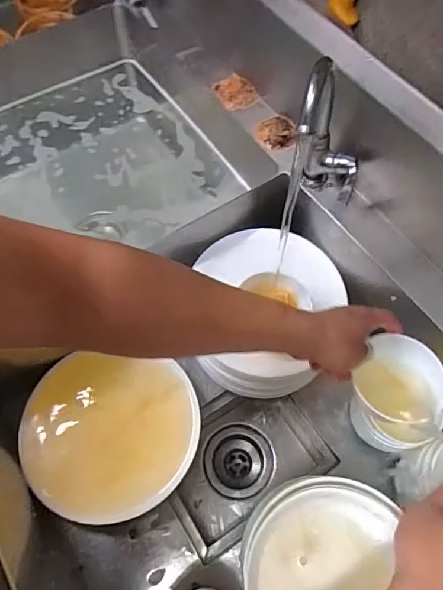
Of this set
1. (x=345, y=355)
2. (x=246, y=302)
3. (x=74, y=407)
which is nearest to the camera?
(x=246, y=302)

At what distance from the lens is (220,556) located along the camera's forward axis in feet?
2.010

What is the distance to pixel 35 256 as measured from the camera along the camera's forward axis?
308mm

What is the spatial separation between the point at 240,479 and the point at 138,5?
2.914 feet

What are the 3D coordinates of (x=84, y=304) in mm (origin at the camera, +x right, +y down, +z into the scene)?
(-102, 7, 335)

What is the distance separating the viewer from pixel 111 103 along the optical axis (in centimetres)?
90.5

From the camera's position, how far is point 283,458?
74.1 centimetres

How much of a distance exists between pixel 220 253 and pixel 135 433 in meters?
0.296

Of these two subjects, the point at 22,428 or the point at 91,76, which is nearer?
the point at 22,428

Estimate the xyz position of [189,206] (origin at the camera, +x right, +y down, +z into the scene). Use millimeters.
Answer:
(-55, -154, 776)

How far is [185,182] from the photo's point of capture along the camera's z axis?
0.809 meters

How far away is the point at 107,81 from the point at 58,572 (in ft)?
2.861

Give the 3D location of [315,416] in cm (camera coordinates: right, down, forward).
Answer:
(14.8, 19.0, 69.9)

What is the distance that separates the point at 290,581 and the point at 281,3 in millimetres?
693

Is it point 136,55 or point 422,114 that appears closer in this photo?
point 422,114

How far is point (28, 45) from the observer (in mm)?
842

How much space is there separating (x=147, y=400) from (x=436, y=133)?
1.705 ft

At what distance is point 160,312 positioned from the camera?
36.8 cm

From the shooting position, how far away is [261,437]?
2.506 feet

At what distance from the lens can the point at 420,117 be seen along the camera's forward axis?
50.7 cm

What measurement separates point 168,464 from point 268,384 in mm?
181

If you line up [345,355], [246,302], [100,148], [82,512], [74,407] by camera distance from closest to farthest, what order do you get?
[246,302], [345,355], [82,512], [74,407], [100,148]
